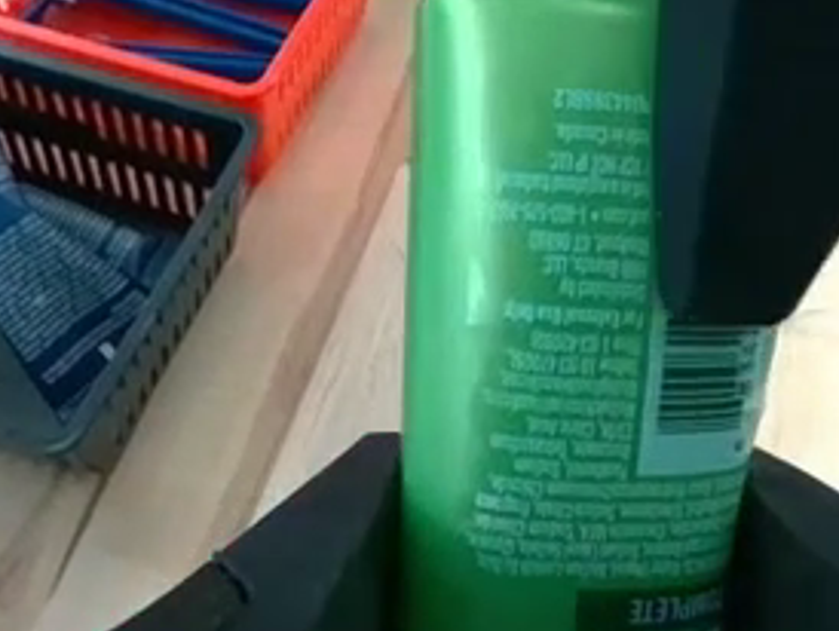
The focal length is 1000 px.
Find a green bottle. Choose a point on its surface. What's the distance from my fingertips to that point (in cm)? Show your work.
Where the fingertips would meet: at (553, 480), depth ≈ 11.0 cm
Green bottle: at (580, 402), depth ≈ 8.2 cm
Ahead = object depth - fingertip depth = 8.2 - 11.0 = -2.8 cm
Right of the fingertips ≈ 0.0 cm
Down from the fingertips ≈ -1.1 cm
Distance = sqrt(ahead^2 + right^2 + down^2) = sqrt((-2.8)^2 + 0.0^2 + (-1.1)^2) = 3.0 cm
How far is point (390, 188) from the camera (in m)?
0.342
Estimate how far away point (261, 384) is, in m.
0.300
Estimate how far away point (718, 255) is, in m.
0.077
